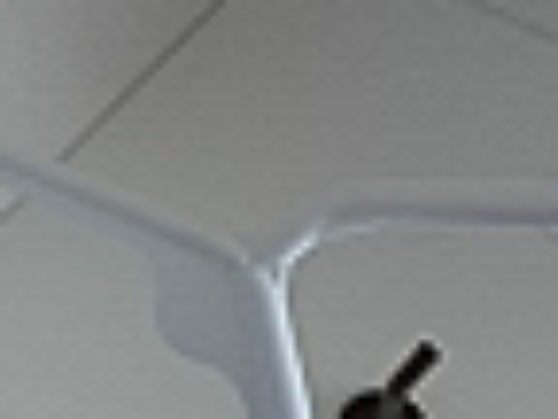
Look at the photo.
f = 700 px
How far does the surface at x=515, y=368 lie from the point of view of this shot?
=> Somewhere near 32.6 cm.
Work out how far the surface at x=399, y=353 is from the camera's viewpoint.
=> Estimated at 33.1 cm.
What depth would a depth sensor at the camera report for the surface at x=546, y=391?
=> Its depth is about 32.3 cm.
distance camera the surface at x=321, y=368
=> Depth: 32.6 cm.
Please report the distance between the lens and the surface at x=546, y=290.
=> The depth is 34.3 cm.
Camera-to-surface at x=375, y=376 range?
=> It's about 32.5 cm away.
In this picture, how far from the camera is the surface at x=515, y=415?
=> Its depth is about 31.8 cm.
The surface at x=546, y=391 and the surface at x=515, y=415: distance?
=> About 1.7 cm, straight-line.
